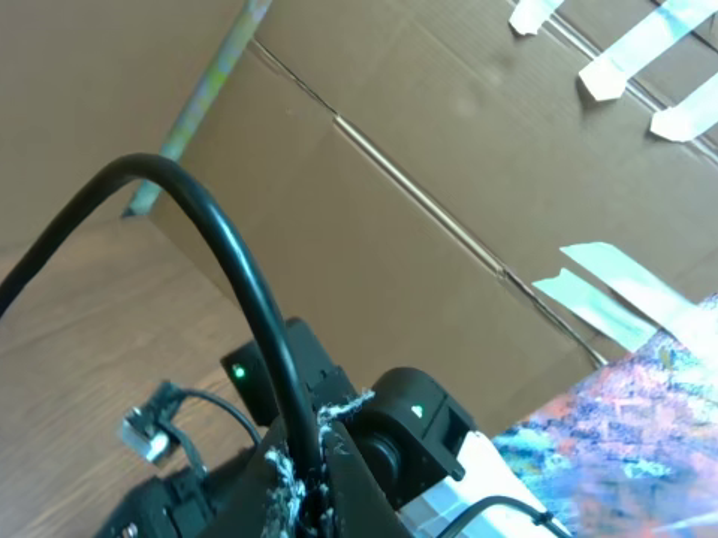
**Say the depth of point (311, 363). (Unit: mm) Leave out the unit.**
354

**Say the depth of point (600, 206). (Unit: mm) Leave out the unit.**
758

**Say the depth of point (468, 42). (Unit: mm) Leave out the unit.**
754

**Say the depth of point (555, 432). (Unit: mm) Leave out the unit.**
877

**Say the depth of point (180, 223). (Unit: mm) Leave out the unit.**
1013

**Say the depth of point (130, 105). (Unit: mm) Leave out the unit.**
745

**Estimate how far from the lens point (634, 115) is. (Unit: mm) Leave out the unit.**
715

